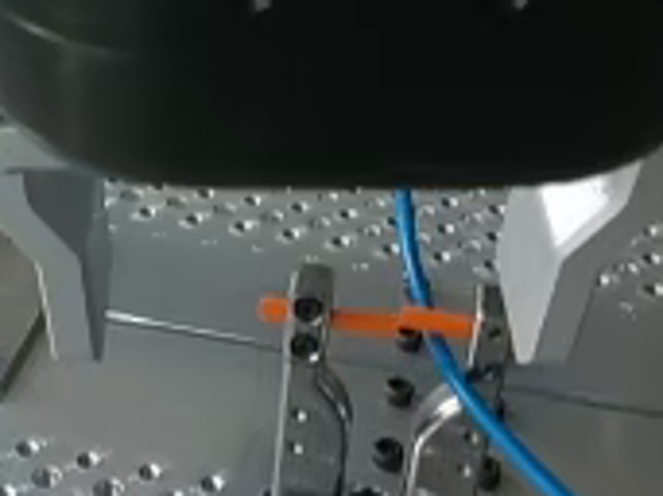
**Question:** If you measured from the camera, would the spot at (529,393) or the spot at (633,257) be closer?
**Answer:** The spot at (529,393)

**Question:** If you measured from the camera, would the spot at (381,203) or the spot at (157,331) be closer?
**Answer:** The spot at (157,331)

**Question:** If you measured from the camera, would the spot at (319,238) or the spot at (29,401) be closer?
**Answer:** The spot at (29,401)

